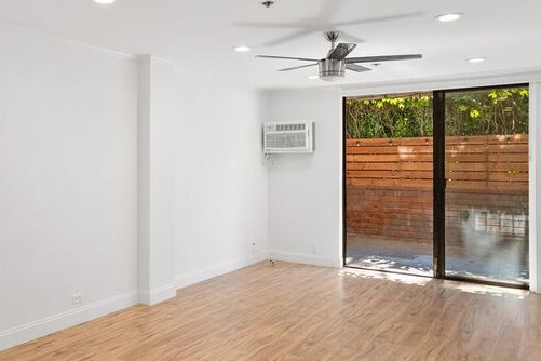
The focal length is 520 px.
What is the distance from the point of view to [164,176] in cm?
523

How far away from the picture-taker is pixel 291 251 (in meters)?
7.69

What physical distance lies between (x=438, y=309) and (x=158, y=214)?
2834mm

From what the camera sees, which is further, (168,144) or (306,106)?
(306,106)

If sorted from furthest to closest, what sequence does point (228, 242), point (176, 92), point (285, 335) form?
1. point (228, 242)
2. point (176, 92)
3. point (285, 335)

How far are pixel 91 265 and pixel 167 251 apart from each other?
103 centimetres

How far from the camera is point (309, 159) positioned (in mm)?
7526

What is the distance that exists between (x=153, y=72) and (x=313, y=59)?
1526mm

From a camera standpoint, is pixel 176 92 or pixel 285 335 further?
pixel 176 92

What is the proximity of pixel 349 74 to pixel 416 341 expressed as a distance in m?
3.04

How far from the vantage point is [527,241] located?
6.72 metres

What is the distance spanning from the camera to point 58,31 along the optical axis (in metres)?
3.83

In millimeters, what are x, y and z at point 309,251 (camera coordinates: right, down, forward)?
(454, 946, 7579)

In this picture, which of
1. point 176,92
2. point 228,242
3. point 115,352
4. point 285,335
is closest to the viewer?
point 115,352

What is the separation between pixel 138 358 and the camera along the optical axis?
3727mm

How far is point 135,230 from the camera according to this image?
503 cm

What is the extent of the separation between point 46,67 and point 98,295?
6.76ft

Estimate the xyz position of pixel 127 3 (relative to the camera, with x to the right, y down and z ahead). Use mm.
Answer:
(-925, -1149, 3223)

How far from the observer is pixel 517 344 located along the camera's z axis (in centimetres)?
472

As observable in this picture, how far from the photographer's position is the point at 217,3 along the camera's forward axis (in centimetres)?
335

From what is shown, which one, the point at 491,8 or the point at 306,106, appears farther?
the point at 306,106

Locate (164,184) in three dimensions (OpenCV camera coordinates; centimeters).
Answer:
(-109, 3, 524)

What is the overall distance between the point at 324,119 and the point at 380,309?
9.23 feet
